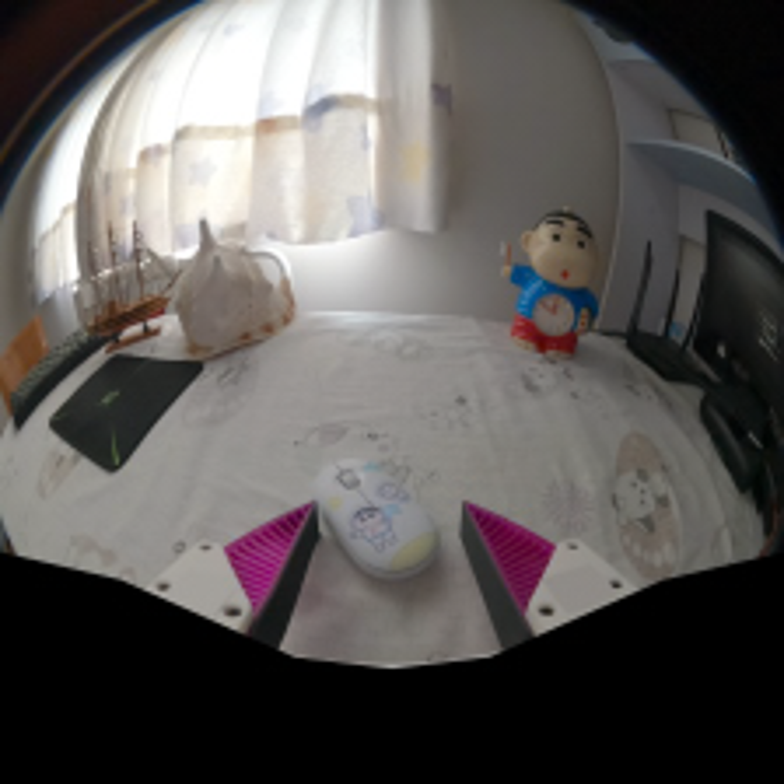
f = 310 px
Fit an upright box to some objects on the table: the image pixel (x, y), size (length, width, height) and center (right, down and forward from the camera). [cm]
1. white computer mouse: [362, 505]; [10.3, 5.5, 2.5]; [-1.4, 8.4, 19.4] cm

